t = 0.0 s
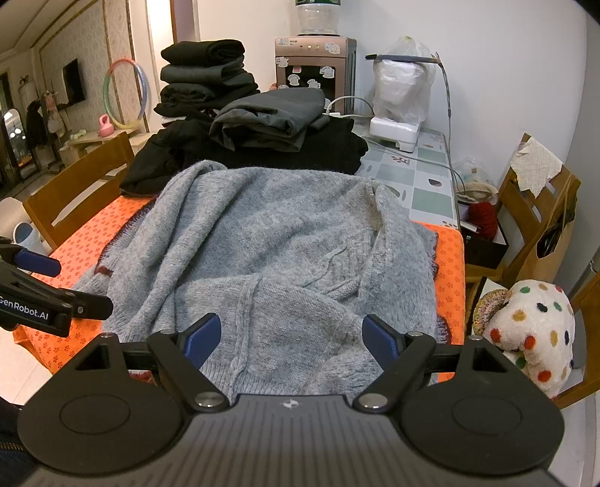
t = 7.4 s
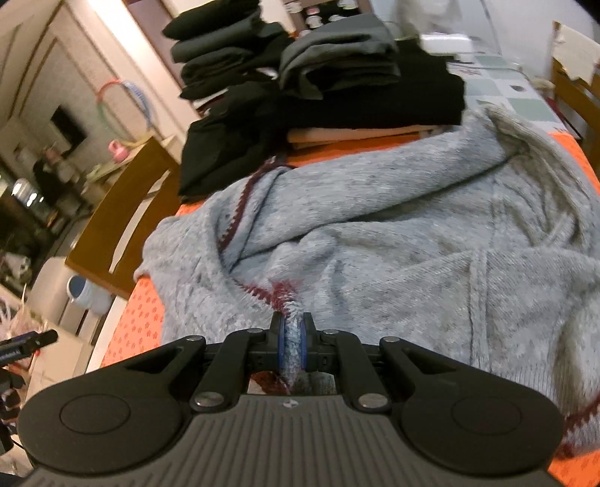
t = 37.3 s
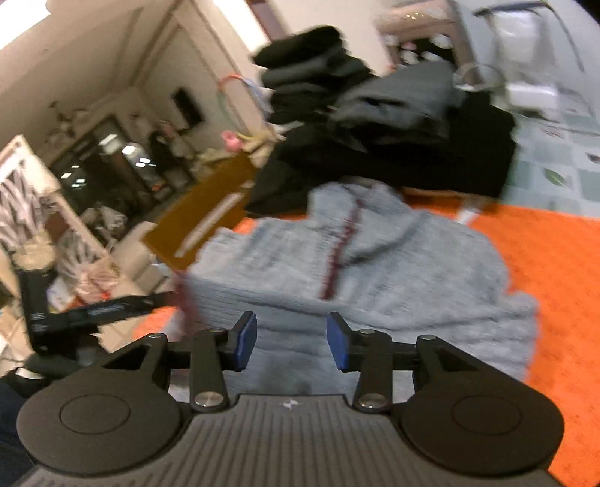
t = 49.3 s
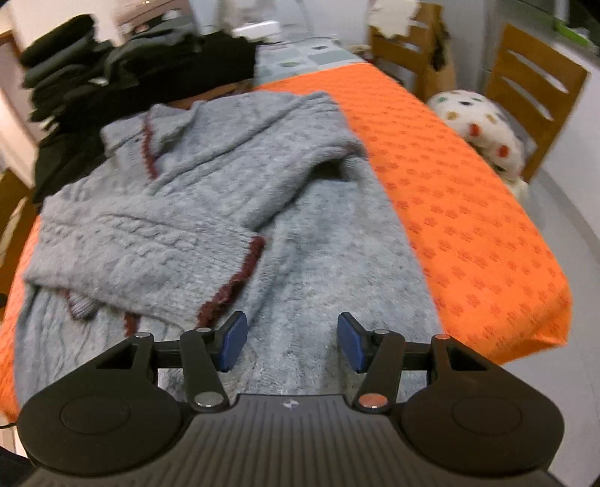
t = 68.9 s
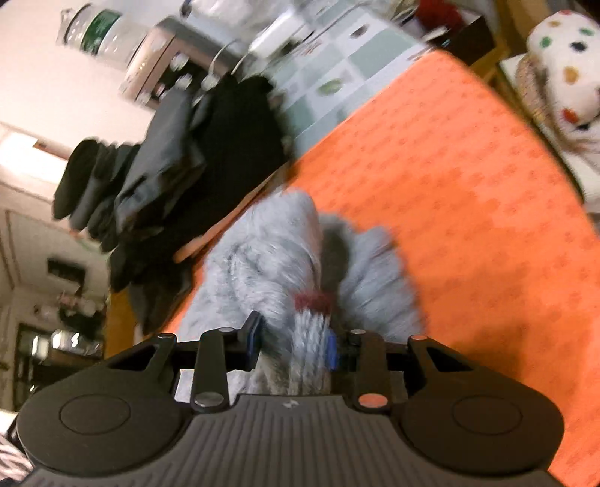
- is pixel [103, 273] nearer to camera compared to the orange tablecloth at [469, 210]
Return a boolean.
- false
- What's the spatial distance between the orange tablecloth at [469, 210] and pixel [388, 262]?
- 8.8 cm
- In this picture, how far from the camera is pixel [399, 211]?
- 24.8 cm
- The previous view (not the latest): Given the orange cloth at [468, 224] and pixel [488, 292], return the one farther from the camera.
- the orange cloth at [468, 224]
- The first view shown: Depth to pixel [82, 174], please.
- 64.0 cm
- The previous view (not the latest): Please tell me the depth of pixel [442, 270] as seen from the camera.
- 21.3 cm
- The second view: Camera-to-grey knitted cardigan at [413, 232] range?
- 28.7 cm
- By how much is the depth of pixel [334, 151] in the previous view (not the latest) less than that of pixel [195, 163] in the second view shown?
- 26.3 cm
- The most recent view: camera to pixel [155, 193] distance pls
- 31.7 cm
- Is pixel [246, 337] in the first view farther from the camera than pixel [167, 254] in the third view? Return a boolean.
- false
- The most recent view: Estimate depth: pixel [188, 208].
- 39.5 cm
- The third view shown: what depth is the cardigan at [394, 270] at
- 34.1 cm
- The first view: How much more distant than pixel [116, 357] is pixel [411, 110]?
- 67.2 cm
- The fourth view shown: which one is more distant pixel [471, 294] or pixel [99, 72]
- pixel [99, 72]
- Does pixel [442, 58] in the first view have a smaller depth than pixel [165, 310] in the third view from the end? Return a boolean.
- false
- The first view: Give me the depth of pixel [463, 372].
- 6.1 cm
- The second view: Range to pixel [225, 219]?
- 38.0 cm
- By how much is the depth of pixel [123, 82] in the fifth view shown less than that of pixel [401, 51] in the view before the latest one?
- 23.1 cm
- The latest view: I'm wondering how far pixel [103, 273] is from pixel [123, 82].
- 359.3 cm
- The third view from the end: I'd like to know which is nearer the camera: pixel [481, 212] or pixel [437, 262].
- pixel [437, 262]
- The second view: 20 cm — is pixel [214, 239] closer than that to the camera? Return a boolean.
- false
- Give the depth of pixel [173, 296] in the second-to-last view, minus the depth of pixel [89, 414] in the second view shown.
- 16.6 cm
